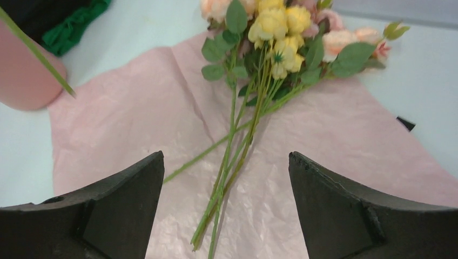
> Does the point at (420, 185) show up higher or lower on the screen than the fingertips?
lower
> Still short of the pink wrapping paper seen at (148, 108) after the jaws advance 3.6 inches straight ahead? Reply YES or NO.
YES
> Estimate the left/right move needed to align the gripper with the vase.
13.3 inches to the left
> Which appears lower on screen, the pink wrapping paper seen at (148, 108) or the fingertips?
the fingertips
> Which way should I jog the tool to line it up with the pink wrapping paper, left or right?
left
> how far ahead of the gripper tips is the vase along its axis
8.9 inches
